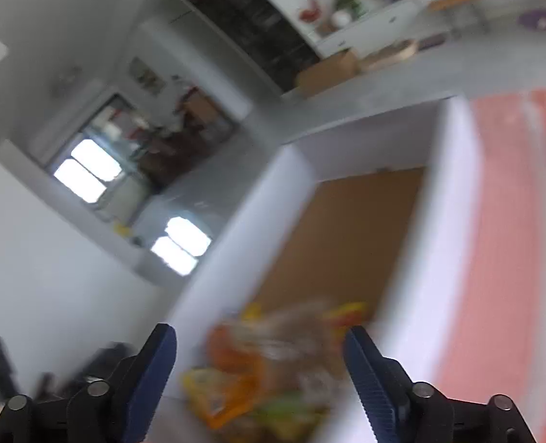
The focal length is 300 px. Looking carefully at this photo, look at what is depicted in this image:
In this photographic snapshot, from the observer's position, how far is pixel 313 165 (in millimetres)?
522

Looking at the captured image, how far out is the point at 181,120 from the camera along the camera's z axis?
13.144ft

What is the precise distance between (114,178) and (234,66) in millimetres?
2561

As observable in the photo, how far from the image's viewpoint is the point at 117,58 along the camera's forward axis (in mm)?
3876

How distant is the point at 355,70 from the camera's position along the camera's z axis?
2422 mm

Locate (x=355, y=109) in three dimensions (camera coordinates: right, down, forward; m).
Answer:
(0.601, -0.822, 2.022)

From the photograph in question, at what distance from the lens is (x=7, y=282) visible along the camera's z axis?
4.583 ft

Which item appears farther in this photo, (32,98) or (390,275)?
(32,98)

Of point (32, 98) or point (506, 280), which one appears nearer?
point (506, 280)

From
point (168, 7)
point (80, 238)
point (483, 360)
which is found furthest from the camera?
point (168, 7)

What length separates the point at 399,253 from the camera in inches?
12.88

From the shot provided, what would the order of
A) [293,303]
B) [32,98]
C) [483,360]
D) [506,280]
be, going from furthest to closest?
[32,98]
[293,303]
[506,280]
[483,360]

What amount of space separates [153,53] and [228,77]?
1207 millimetres

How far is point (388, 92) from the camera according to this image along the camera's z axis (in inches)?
73.26

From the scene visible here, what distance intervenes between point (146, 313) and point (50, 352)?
83.6cm

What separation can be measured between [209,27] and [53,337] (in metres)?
4.08

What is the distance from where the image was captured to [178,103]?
414.9cm

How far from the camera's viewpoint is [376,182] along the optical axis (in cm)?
43.9

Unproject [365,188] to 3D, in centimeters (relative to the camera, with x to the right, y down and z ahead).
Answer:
(14.4, -5.3, 44.9)

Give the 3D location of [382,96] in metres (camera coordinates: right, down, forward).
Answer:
(0.774, -0.894, 1.881)

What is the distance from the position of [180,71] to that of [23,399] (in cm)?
453.6

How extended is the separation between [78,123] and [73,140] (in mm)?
315

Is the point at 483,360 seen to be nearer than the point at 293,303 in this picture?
Yes
